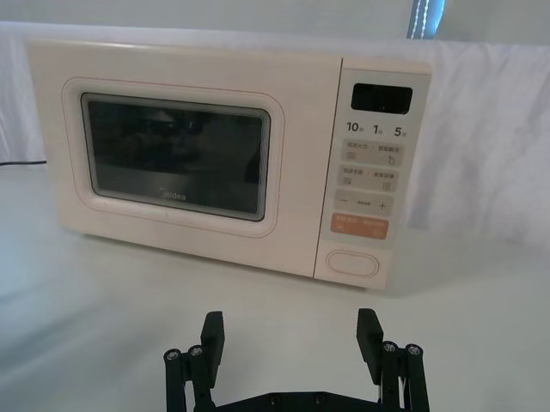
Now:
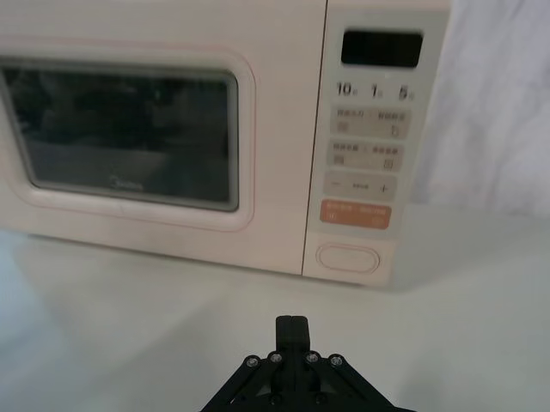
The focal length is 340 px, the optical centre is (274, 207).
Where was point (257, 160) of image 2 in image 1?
[282, 180]
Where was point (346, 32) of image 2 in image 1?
[356, 84]
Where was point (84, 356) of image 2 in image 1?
[137, 328]
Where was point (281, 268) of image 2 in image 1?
[296, 270]
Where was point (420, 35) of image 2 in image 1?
[411, 89]
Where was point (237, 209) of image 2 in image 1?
[263, 219]
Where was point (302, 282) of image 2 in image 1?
[312, 285]
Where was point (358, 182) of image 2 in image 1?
[362, 200]
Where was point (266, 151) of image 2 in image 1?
[290, 172]
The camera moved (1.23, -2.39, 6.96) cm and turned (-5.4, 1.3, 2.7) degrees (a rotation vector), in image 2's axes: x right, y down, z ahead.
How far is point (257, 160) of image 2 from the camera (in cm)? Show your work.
In image 1: (282, 180)
Lens distortion: small
Corrected for the turn = (282, 180) rotated by (5.4, -1.3, -2.7) degrees = (272, 147)
Shift in x = 272 - 257 = 15 px
Pixels from centre = 272 - 274 = -2 px
Depth = (focal length * move right - pixels from centre * move ahead) / shift = (340 * 1.23 - (-2) * 6.96) / 15 = (418.2 - (-13.92)) / 15 = 432.12 / 15 = 28.8 cm
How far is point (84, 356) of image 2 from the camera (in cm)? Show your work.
In image 1: (137, 328)
Lens distortion: small
Corrected for the turn = (137, 328) rotated by (5.4, -1.3, -2.7) degrees = (137, 300)
Shift in y = 300 - 356 = -56 px
Pixels from centre = 300 - 207 = 93 px
Depth = (focal length * move down - pixels from centre * move ahead) / shift = (340 * (-2.39) - 93 * 6.96) / (-56) = (-812.6 - 647.28) / (-56) = -1459.88 / (-56) = 26.1 cm
